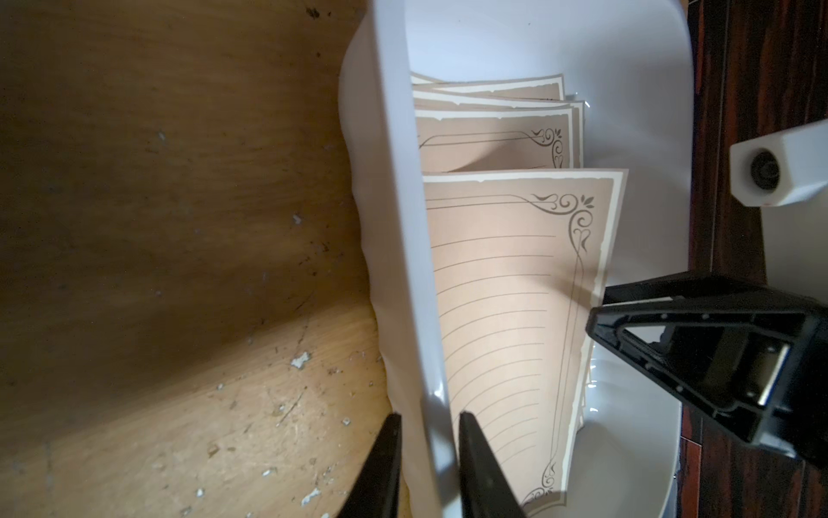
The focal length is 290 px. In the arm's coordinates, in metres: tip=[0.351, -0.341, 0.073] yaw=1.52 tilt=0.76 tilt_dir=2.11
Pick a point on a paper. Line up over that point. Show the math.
Paper: pixel (467, 141)
Spot straight below the gripper: (424, 426)
Error right in the image ≈ 0.061 m
Error up in the image ≈ 0.106 m
Image right, in the arm's axes = (cos(yaw), sin(yaw)) = (cos(1.52), sin(1.52)) = (0.051, 0.999)
Image up, in the arm's axes = (-sin(yaw), cos(yaw)) = (-0.999, 0.051)
Move = error right × image right + error up × image up = 0.061 × (0.051, 0.999) + 0.106 × (-0.999, 0.051) = (-0.103, 0.066) m
New position = tip + move = (0.351, -0.341) + (-0.103, 0.066) = (0.248, -0.275) m
Distance to move = √((-0.103)² + 0.066²) = 0.122 m
Lined up already (within 0.02 m)? 0.122 ≥ 0.02, so no
